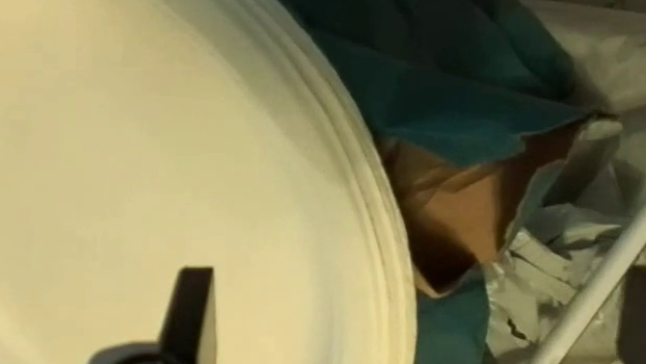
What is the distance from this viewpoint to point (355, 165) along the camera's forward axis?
221 millimetres

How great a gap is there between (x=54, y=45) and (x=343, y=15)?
11.1 cm

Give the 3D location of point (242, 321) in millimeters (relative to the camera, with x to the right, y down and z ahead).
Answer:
(-30, 52, 279)

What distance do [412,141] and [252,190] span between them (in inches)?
2.28

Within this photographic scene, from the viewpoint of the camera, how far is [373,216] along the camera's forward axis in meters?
0.23

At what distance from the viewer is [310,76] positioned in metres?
0.22

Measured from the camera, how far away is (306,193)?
9.25 inches

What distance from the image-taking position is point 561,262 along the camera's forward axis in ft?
0.96

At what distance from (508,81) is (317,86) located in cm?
16.6

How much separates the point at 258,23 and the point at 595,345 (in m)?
0.26

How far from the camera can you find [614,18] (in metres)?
0.38

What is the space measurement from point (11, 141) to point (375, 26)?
156mm

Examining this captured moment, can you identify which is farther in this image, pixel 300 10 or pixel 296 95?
pixel 300 10

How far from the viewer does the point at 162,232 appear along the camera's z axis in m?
0.29

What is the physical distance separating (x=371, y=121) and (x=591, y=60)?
19.2cm

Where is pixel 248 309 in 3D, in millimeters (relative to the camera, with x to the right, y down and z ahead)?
(-27, 46, 275)

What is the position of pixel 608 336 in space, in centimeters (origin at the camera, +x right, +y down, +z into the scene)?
(14.1, 7.7, 38.6)

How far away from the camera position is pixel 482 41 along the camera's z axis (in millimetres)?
353

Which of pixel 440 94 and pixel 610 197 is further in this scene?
pixel 610 197

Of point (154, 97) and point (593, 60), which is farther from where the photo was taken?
point (593, 60)

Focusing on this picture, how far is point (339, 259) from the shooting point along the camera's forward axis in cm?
23.7

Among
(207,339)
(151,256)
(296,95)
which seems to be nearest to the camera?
(207,339)

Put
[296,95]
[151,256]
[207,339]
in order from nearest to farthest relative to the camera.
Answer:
1. [207,339]
2. [296,95]
3. [151,256]
